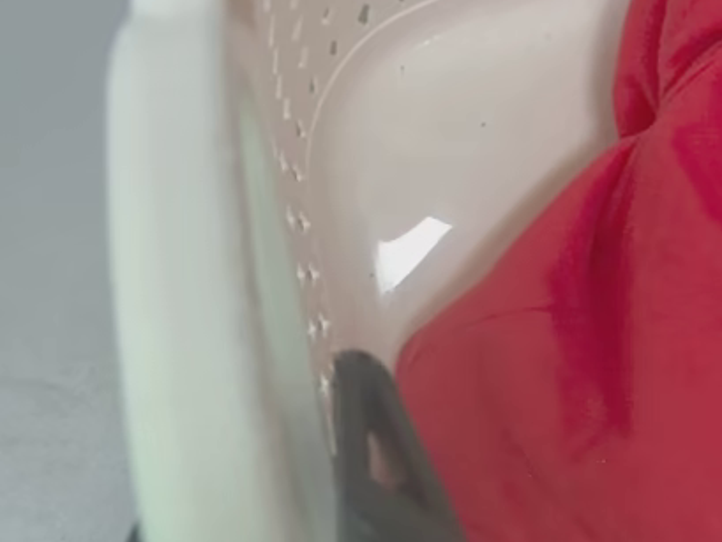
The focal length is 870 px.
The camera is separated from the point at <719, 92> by 244 mm.
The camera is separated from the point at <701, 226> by 242 mm.
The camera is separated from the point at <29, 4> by 366 mm.
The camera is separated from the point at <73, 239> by 357 mm.
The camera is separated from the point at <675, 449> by 250 mm.
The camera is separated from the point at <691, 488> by 250 mm.
